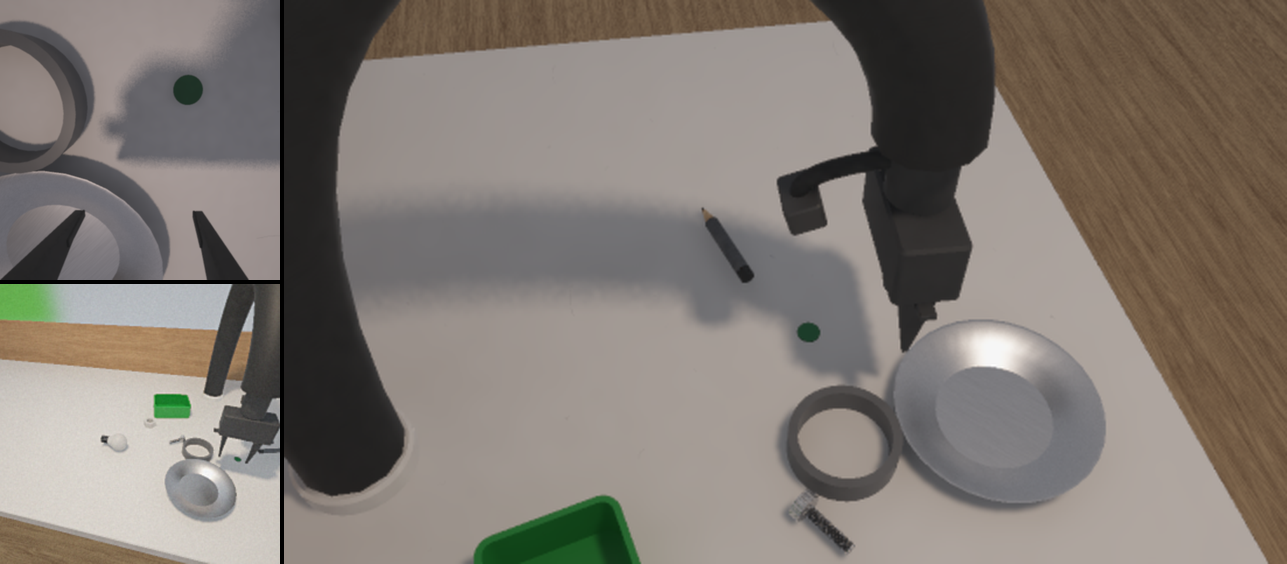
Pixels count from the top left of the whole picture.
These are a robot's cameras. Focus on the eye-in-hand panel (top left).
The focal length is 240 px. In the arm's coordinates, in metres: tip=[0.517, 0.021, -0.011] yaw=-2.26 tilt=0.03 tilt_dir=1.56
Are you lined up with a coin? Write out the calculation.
Coin: pixel (188, 90)
Where the gripper would land: (146, 173)
Offset right in the image ≈ 0.030 m
Offset up in the image ≈ 0.065 m
Image right, in the arm's axes = (cos(yaw), sin(yaw)) = (cos(-2.26), sin(-2.26)) = (-0.636, -0.772)
Image up, in the arm's axes = (-sin(yaw), cos(yaw)) = (0.772, -0.636)
Move = offset right × image right + offset up × image up = 0.030 × (-0.636, -0.772) + 0.065 × (0.772, -0.636) = (0.031, -0.065) m
New position = tip + move = (0.517, 0.021) + (0.031, -0.065) = (0.548, -0.044) m
Distance to move = √(0.031² + (-0.065)²) = 0.072 m
Lined up (within 0.02 m)? 0.072 ≥ 0.02, so no
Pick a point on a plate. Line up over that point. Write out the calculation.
Plate: pixel (41, 208)
Where the gripper would land: (146, 173)
Offset right in the image ≈ -0.085 m
Offset up in the image ≈ -0.032 m
Image right, in the arm's axes = (cos(yaw), sin(yaw)) = (cos(-2.26), sin(-2.26)) = (-0.636, -0.772)
Image up, in the arm's axes = (-sin(yaw), cos(yaw)) = (0.772, -0.636)
Move = offset right × image right + offset up × image up = -0.085 × (-0.636, -0.772) + (-0.032) × (0.772, -0.636) = (0.029, 0.086) m
New position = tip + move = (0.517, 0.021) + (0.029, 0.086) = (0.546, 0.107) m
Distance to move = √(0.029² + 0.086²) = 0.091 m
Lined up before the move (within 0.02 m)? 0.091 ≥ 0.02, so no
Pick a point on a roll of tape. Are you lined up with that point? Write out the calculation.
Roll of tape: pixel (67, 86)
Where the gripper would land: (146, 173)
Offset right in the image ≈ -0.046 m
Offset up in the image ≈ 0.068 m
Image right, in the arm's axes = (cos(yaw), sin(yaw)) = (cos(-2.26), sin(-2.26)) = (-0.636, -0.772)
Image up, in the arm's axes = (-sin(yaw), cos(yaw)) = (0.772, -0.636)
Move = offset right × image right + offset up × image up = -0.046 × (-0.636, -0.772) + 0.068 × (0.772, -0.636) = (0.082, -0.008) m
New position = tip + move = (0.517, 0.021) + (0.082, -0.008) = (0.599, 0.013) m
Distance to move = √(0.082² + (-0.008)²) = 0.082 m
Lined up (within 0.02 m)? 0.082 ≥ 0.02, so no
